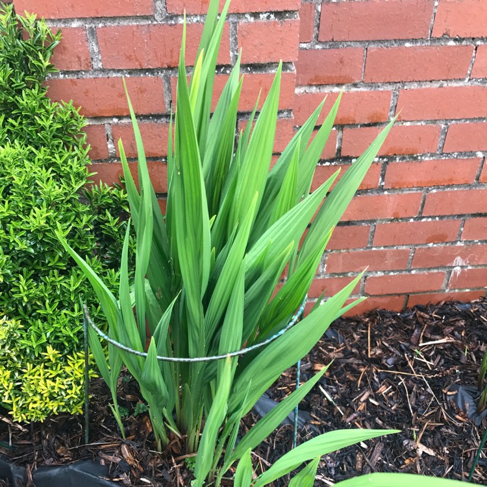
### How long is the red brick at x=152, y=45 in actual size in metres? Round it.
around 0.23 m

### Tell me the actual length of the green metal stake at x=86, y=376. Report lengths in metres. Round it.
around 0.24 m

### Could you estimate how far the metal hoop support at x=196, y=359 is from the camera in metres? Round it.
around 1.04 m

